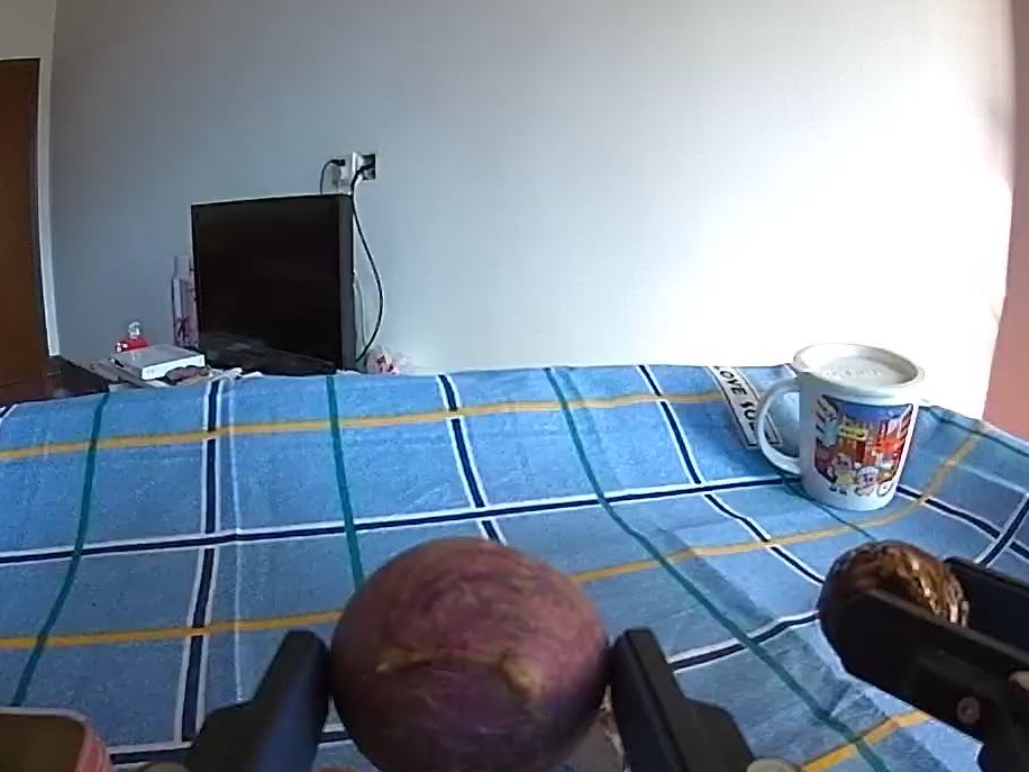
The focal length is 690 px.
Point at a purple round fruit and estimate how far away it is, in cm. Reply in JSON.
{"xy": [465, 653], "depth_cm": 10.0}
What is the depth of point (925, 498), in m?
0.41
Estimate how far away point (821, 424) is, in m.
0.41
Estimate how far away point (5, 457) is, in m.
0.36
